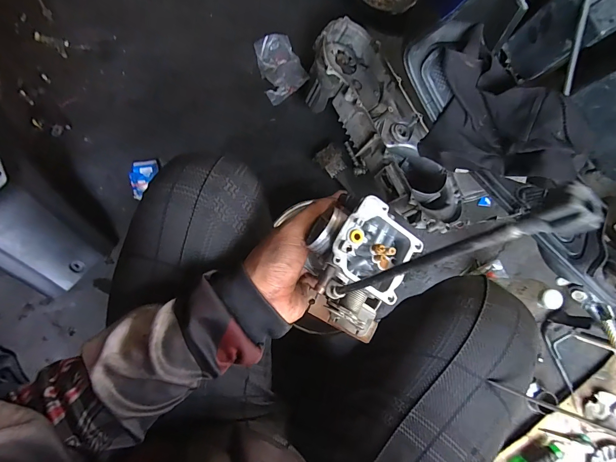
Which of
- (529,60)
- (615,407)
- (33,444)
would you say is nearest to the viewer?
(33,444)

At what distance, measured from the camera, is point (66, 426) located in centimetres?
27.8

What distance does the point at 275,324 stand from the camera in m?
0.297

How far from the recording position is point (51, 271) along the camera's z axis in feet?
2.075

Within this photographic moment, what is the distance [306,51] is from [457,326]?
2.248 feet

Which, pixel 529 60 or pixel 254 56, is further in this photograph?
pixel 254 56

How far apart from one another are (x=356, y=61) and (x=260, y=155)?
12.18 inches

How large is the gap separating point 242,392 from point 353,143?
520mm

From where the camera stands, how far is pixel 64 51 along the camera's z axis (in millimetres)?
740

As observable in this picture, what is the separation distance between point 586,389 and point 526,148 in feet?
1.906

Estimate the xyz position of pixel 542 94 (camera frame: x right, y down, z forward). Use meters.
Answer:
(0.297, -0.172, 0.424)

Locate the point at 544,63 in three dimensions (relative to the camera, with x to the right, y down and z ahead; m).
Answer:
(0.319, -0.225, 0.453)

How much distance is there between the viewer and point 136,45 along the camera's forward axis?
0.749 meters

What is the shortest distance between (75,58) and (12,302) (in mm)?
540

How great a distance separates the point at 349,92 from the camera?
657mm

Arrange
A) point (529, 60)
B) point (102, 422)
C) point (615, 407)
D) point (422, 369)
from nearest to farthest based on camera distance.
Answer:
point (102, 422) < point (422, 369) < point (529, 60) < point (615, 407)

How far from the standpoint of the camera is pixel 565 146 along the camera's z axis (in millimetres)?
426

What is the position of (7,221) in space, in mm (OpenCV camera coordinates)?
(-502, -17, 562)

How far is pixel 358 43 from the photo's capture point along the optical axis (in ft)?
2.540

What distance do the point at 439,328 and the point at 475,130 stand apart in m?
0.331

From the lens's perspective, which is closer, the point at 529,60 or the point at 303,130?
the point at 529,60

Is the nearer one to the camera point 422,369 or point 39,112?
point 422,369

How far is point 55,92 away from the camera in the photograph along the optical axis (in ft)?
2.335
